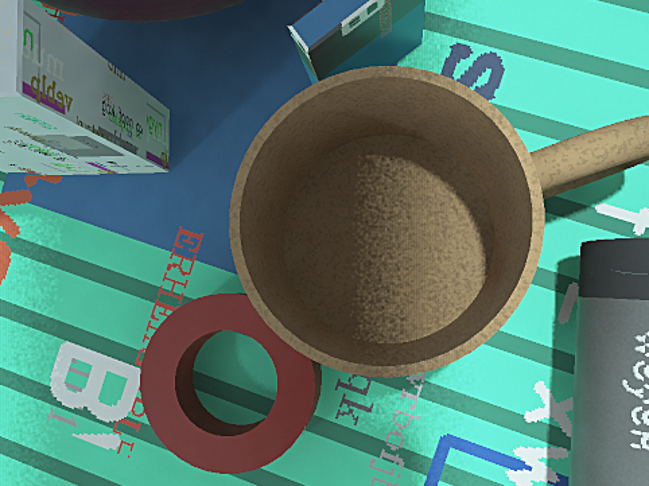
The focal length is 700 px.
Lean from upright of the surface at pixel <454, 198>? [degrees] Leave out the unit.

90

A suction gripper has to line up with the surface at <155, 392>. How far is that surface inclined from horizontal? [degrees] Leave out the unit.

0

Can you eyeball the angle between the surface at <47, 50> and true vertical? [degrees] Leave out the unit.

0

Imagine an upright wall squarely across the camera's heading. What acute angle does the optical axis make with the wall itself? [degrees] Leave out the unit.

7

